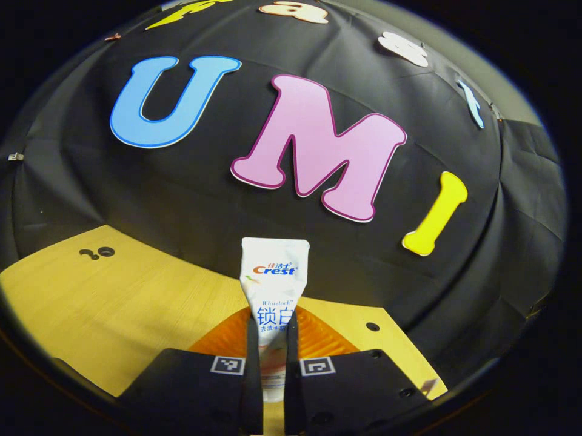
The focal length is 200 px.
I need to know which is nearer the camera, the spot at [240, 327] or the spot at [339, 329]. Reply in plain English.
Looks like the spot at [240, 327].
Depth of the spot at [224, 291] from the viewer? A rough figure will do. Reply in plain English.
I'd say 0.46 metres.
Is the spot at [113, 248] or the spot at [299, 336] the nearer one? Reply in plain English.
Going with the spot at [299, 336].
Estimate the distance that separates the spot at [299, 336] and the spot at [339, 329]. A rough figure will do. Reply in plain English.
0.47 metres or so.
depth of the spot at [424, 203]
A rough figure will do. Reply in plain English.
0.43 metres from the camera.
Length of the straight line joining the spot at [224, 291] and the spot at [240, 327]? A rough figure will do. Reply in plain English.
Looks like 0.42 metres.
Give the depth of the spot at [363, 231] relative to the camera. A rough figure will do. Reply in plain English.
Somewhere near 0.46 metres.
Measure the spot at [424, 203] to the spot at [363, 231], straight line. A rough figure will do. Reply in plain English.
~0.20 metres
